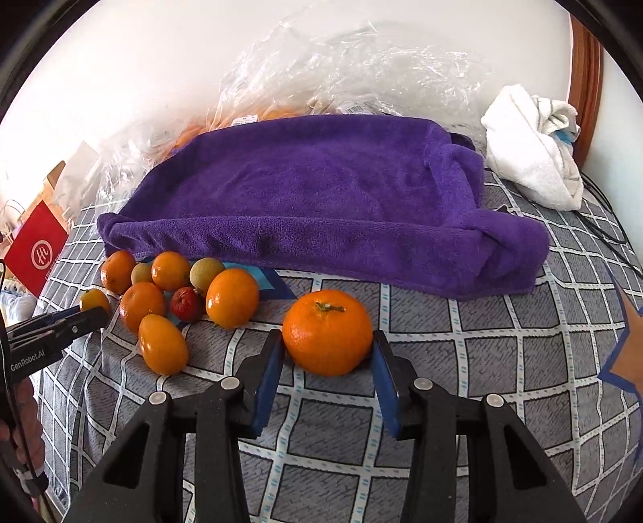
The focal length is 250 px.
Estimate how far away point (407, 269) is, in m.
0.139
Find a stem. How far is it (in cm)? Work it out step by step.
Location: (324, 307)
Endpoints: (317, 306), (345, 309)
Apparent size = √((345 - 317)² + (309 - 306)²) = 28 px
True size ≈ 1.2 cm
Distance from the camera = focal length · true size / apparent size = 250 · 1.2 / 28 = 10.7 cm
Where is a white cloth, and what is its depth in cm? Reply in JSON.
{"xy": [512, 155], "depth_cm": 17.8}
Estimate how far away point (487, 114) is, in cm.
23.2
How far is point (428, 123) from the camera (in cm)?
23.2
